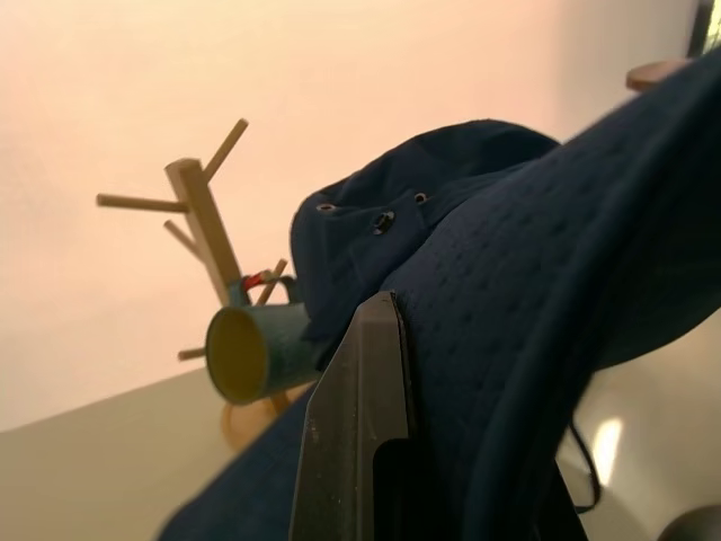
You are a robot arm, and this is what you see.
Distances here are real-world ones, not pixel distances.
- d(the spot at pixel 6,120, the spot at pixel 393,319): 0.680 m
- depth to the spot at pixel 393,319: 0.083 m
- estimated depth of the spot at pixel 6,120: 0.551 m
- camera-to-spot at pixel 205,194 distance: 0.383 m
- depth at the spot at pixel 398,436: 0.060 m
- depth to the spot at pixel 69,327: 0.685 m
- shallower of the spot at pixel 45,121 and the spot at pixel 634,122: the spot at pixel 634,122
